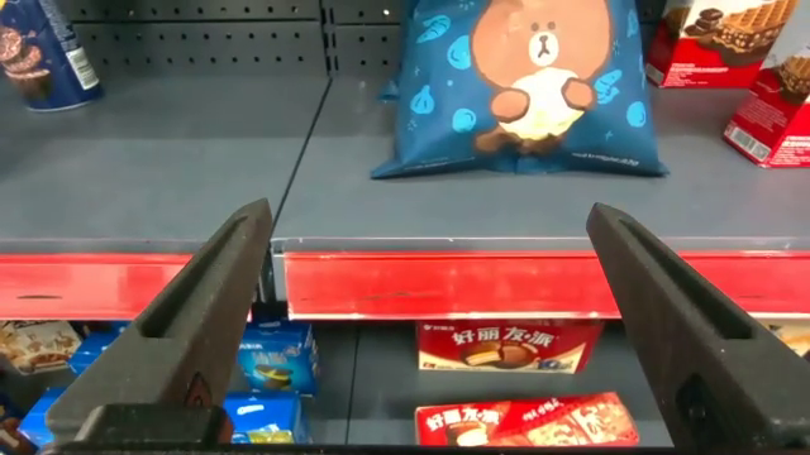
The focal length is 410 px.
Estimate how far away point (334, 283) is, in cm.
24.6
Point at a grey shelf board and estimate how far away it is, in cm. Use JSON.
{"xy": [395, 387], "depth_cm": 62.2}
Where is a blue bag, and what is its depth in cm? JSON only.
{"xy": [524, 103], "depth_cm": 26.6}
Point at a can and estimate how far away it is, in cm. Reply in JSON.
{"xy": [43, 57], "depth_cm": 36.6}
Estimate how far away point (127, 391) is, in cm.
6.4
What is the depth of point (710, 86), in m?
0.43
